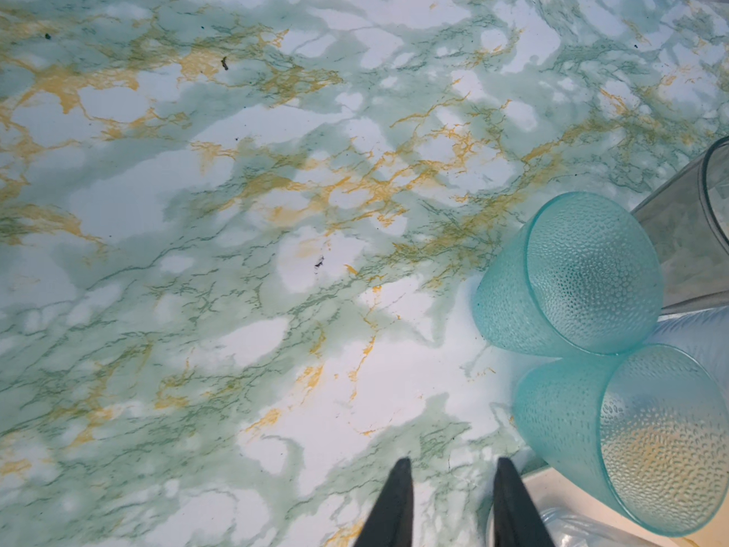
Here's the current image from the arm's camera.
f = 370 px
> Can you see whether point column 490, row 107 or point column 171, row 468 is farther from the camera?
point column 490, row 107
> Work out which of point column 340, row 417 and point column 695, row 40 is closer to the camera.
point column 340, row 417
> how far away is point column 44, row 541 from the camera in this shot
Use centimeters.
24.0
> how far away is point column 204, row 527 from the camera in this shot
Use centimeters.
24.2
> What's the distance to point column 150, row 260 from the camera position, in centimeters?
27.2
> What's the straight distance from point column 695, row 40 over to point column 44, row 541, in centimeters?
66.8
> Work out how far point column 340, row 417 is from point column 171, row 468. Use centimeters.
9.5
